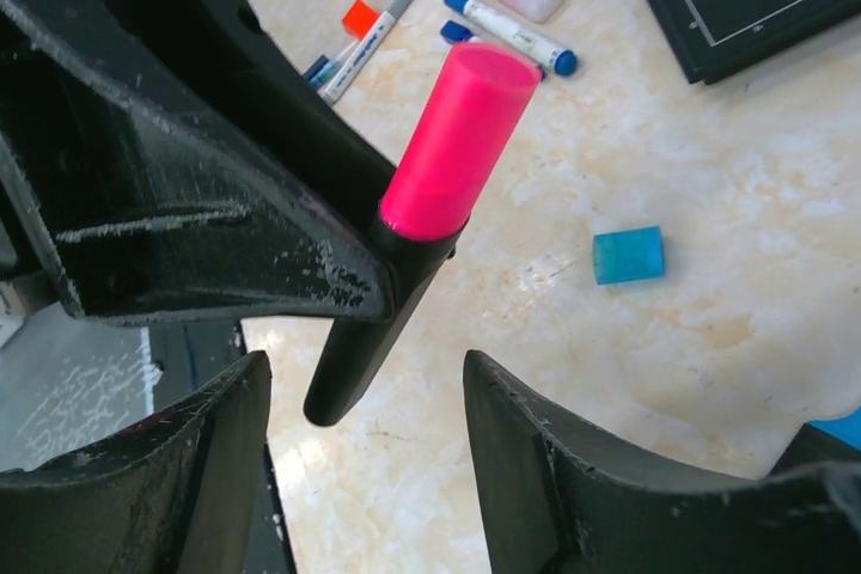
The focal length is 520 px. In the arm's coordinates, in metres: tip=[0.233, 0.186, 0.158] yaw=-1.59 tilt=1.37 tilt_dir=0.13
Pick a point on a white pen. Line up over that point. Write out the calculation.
White pen: at (368, 44)
Going straight down, the gripper lands at: (368, 361)
Error right in the image ~ -0.102 m
Error up in the image ~ 0.342 m
Image right, in the arm's axes = (cos(yaw), sin(yaw)) = (cos(-1.59), sin(-1.59)) = (-0.019, -1.000)
Image up, in the arm's axes = (-sin(yaw), cos(yaw)) = (1.000, -0.019)
Move = error right * image right + error up * image up = -0.102 * (-0.019, -1.000) + 0.342 * (1.000, -0.019) = (0.344, 0.096) m
Goal = tip + move = (0.233, 0.186) + (0.344, 0.096) = (0.577, 0.282) m
Length of the move = sqrt(0.344**2 + 0.096**2) = 0.357 m
Lined up before the move (within 0.02 m)? 0.357 >= 0.02, so no
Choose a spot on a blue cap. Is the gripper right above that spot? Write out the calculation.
Blue cap: at (450, 29)
Going straight down, the gripper lands at: (368, 361)
Error right in the image ~ -0.022 m (as if seen from straight overhead; perspective puts the point's pixel right of the landing spot)
Error up in the image ~ 0.296 m
Image right, in the arm's axes = (cos(yaw), sin(yaw)) = (cos(-1.59), sin(-1.59)) = (-0.019, -1.000)
Image up, in the arm's axes = (-sin(yaw), cos(yaw)) = (1.000, -0.019)
Move = error right * image right + error up * image up = -0.022 * (-0.019, -1.000) + 0.296 * (1.000, -0.019) = (0.296, 0.016) m
Goal = tip + move = (0.233, 0.186) + (0.296, 0.016) = (0.529, 0.202) m
Length of the move = sqrt(0.296**2 + 0.016**2) = 0.296 m
Lined up (within 0.02 m)? 0.296 >= 0.02, so no
